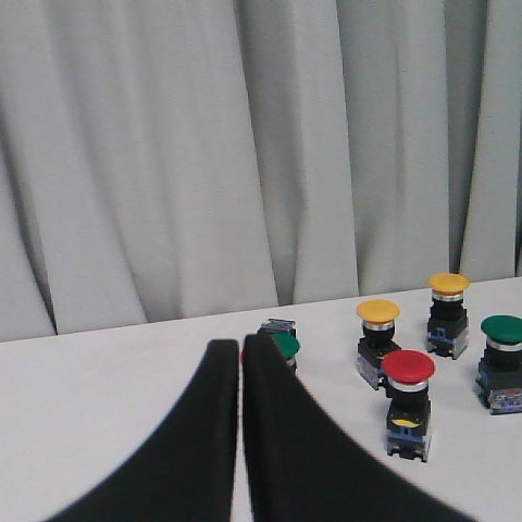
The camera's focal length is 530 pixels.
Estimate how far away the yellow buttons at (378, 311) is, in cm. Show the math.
Real span: about 3.8 cm
Edge pixels: (357, 311), (399, 311)
Span in pixels = 399 - 357 = 42 px
Distance from the camera = focal length * real span / span in pixels = 530 * 3.8 / 42 = 48.0 cm
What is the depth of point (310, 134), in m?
0.596
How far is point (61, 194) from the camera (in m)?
0.606
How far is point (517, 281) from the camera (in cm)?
66.9
